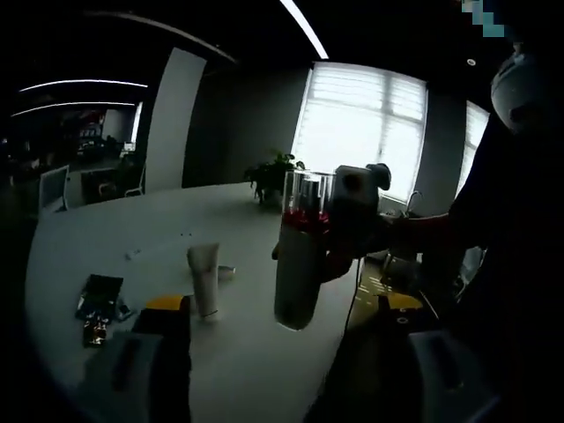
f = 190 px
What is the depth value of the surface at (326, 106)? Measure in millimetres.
Approx. 2319 mm
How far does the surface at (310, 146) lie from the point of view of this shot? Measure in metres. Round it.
Approx. 2.55 m
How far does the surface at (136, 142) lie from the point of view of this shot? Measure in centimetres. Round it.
Approx. 219 cm
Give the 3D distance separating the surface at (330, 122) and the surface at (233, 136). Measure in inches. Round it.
Approx. 65 in
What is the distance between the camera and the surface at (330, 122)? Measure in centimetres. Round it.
Approx. 235 cm
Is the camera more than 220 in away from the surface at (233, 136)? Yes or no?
No
